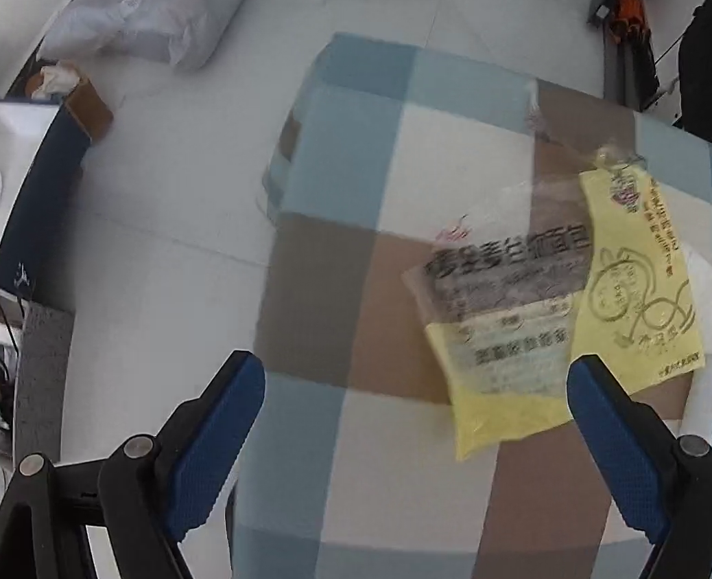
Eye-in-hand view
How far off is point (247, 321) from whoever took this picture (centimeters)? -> 58.6 centimeters
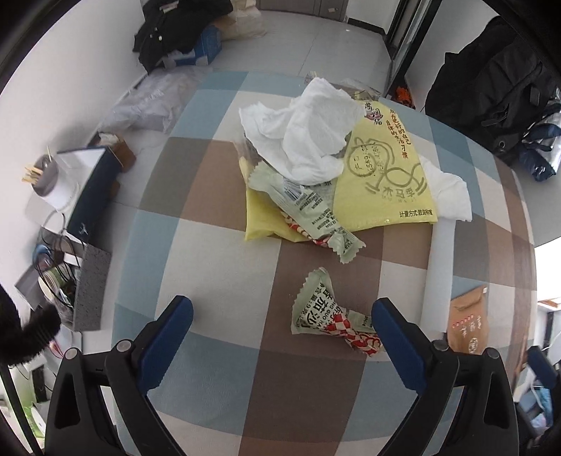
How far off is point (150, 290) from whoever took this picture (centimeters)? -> 11.0 centimeters
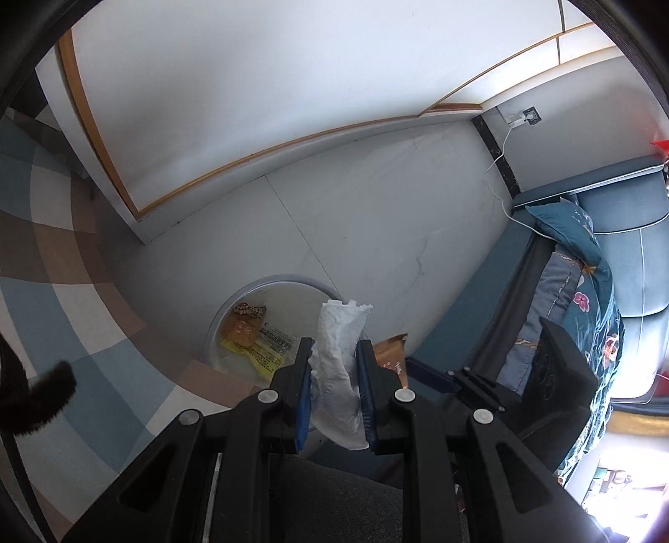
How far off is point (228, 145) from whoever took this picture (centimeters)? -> 30.6 centimeters
